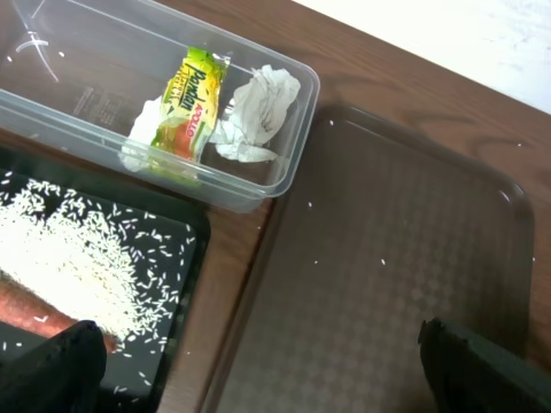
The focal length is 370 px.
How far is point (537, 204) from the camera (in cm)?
46.8
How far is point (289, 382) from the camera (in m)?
0.344
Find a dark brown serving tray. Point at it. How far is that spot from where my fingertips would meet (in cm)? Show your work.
Where the fingertips would meet: at (256, 339), depth ≈ 9.5 cm
Dark brown serving tray: at (396, 248), depth ≈ 40.7 cm
Ahead = object depth - fingertip depth = 40.7 - 9.5 = 31.2 cm
Right of the fingertips ≈ 15.0 cm
Down from the fingertips ≈ 1.1 cm
Distance = √(ahead² + right² + down²) = √(31.2² + 15.0² + 1.1²) = 34.6 cm
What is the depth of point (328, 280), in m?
0.380
